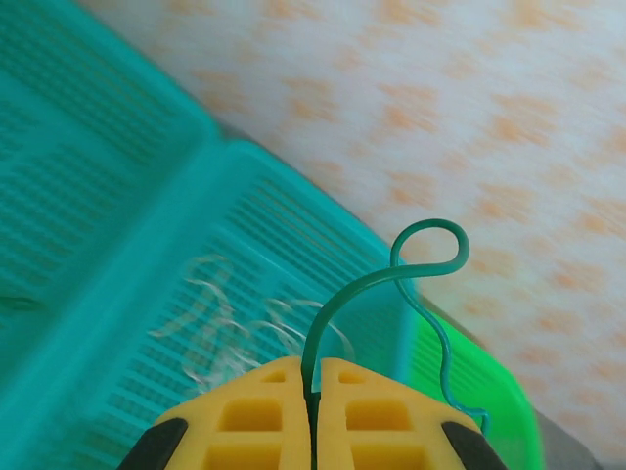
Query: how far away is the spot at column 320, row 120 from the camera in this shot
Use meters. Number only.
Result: 0.383
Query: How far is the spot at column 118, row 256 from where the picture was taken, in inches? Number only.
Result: 10.2
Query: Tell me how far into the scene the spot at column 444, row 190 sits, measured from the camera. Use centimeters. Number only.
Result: 40.2
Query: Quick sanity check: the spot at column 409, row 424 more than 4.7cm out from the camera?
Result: Yes
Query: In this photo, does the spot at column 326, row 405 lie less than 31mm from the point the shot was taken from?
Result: No
